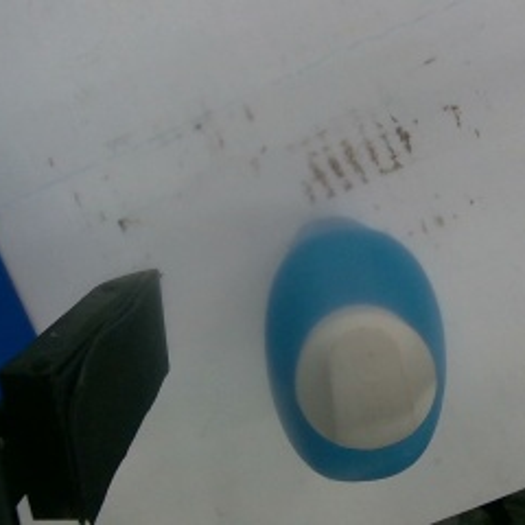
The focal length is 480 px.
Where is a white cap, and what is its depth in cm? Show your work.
Location: (366, 368)
Endpoints: (313, 329), (414, 429)
Apparent size = sqrt((414 - 313)**2 + (429 - 329)**2) = 142 px
Physical size ~ 3.2 cm
Depth = focal length * physical size / apparent size = 480 * 3.2 / 142 = 10.8 cm
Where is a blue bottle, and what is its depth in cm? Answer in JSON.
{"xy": [353, 322], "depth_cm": 10.6}
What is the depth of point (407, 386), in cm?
10.3
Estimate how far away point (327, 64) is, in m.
0.285
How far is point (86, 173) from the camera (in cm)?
29.2
